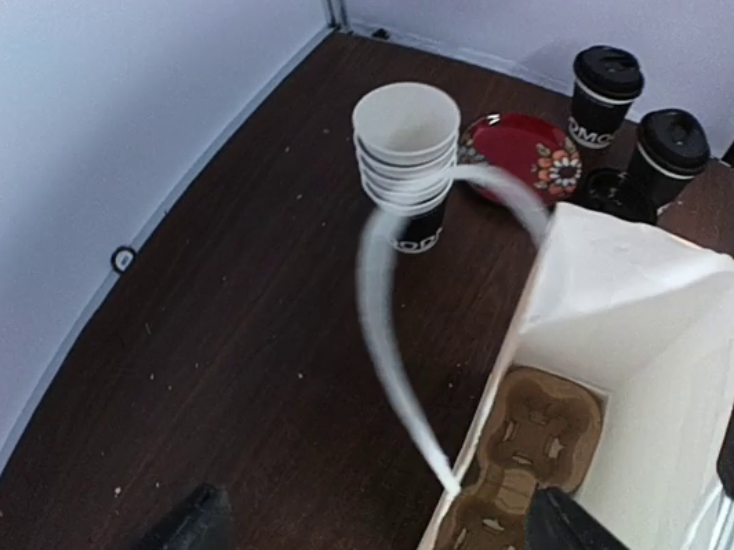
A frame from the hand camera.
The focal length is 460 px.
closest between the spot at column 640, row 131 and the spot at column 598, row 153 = spot at column 640, row 131
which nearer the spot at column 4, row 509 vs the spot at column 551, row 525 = spot at column 551, row 525
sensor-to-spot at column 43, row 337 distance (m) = 0.502
